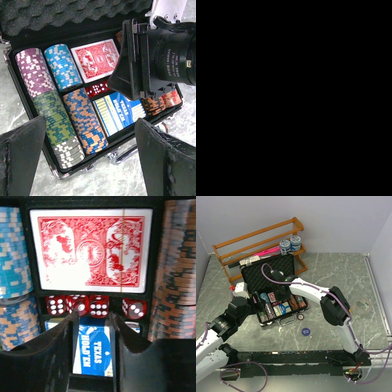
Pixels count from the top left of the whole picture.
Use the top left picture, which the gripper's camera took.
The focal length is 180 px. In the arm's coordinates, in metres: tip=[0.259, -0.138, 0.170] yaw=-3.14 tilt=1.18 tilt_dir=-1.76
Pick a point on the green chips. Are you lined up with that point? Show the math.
Green chips: at (52, 116)
Spot straight below the gripper: (58, 128)
Error right in the image ≈ -0.010 m
Error up in the image ≈ 0.016 m
Image right, in the arm's axes = (cos(yaw), sin(yaw)) = (cos(-3.14), sin(-3.14)) = (-1.000, -0.002)
Image up, in the arm's axes = (-sin(yaw), cos(yaw)) = (0.002, -1.000)
Move = error right · image right + error up · image up = -0.010 · (-1.000, -0.002) + 0.016 · (0.002, -1.000) = (0.010, -0.016) m
New position = tip + move = (0.259, -0.138) + (0.010, -0.016) = (0.269, -0.154) m
Length of the move = √(0.010² + (-0.016)²) = 0.019 m
Lined up (within 0.02 m)? 0.019 < 0.02, so yes
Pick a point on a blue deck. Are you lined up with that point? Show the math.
Blue deck: at (120, 112)
Spot straight below the gripper: (58, 128)
Error right in the image ≈ 0.110 m
Error up in the image ≈ 0.035 m
Image right, in the arm's axes = (cos(yaw), sin(yaw)) = (cos(-3.14), sin(-3.14)) = (-1.000, -0.002)
Image up, in the arm's axes = (-sin(yaw), cos(yaw)) = (0.002, -1.000)
Move = error right · image right + error up · image up = 0.110 · (-1.000, -0.002) + 0.035 · (0.002, -1.000) = (-0.110, -0.035) m
New position = tip + move = (0.259, -0.138) + (-0.110, -0.035) = (0.149, -0.173) m
Length of the move = √((-0.110)² + (-0.035)²) = 0.115 m
Lined up (within 0.02 m)? 0.115 ≥ 0.02, so no
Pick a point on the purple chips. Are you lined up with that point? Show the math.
Purple chips: at (32, 71)
Spot straight below the gripper: (58, 128)
Error right in the image ≈ -0.043 m
Error up in the image ≈ 0.077 m
Image right, in the arm's axes = (cos(yaw), sin(yaw)) = (cos(-3.14), sin(-3.14)) = (-1.000, -0.002)
Image up, in the arm's axes = (-sin(yaw), cos(yaw)) = (0.002, -1.000)
Move = error right · image right + error up · image up = -0.043 · (-1.000, -0.002) + 0.077 · (0.002, -1.000) = (0.043, -0.077) m
New position = tip + move = (0.259, -0.138) + (0.043, -0.077) = (0.302, -0.215) m
Length of the move = √(0.043² + (-0.077)²) = 0.088 m
Lined up (within 0.02 m)? 0.088 ≥ 0.02, so no
